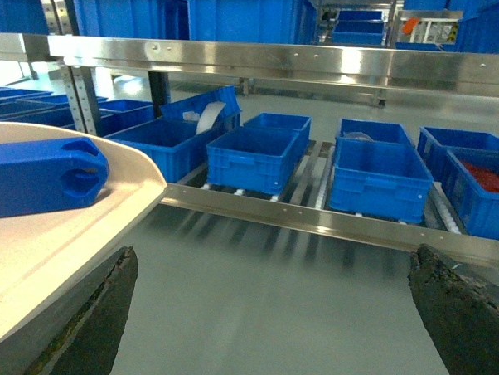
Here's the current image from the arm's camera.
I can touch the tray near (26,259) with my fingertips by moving 0.153 metres to the left, 0.085 metres down and 0.086 metres forward.
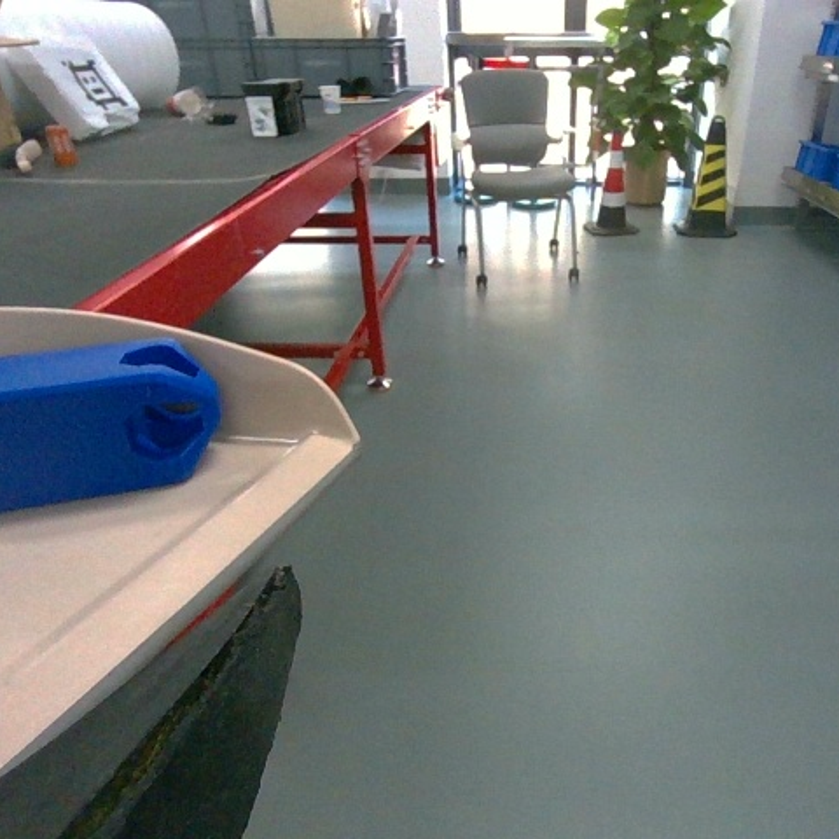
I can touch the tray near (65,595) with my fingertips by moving 0.152 metres to the left, 0.084 metres down and 0.085 metres forward.
